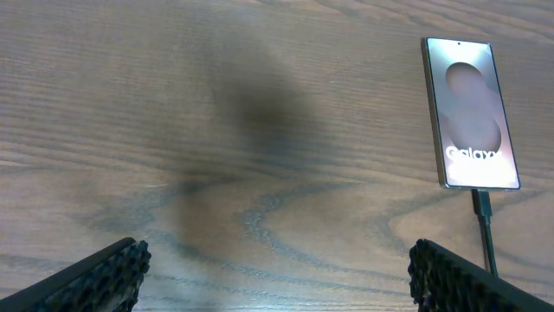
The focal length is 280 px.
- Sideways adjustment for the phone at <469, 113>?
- 7.6 in to the right
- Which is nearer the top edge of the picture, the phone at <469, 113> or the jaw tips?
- the phone at <469, 113>
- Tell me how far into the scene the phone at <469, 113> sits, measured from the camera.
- 11.1 in
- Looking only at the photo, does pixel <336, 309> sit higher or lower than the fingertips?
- lower
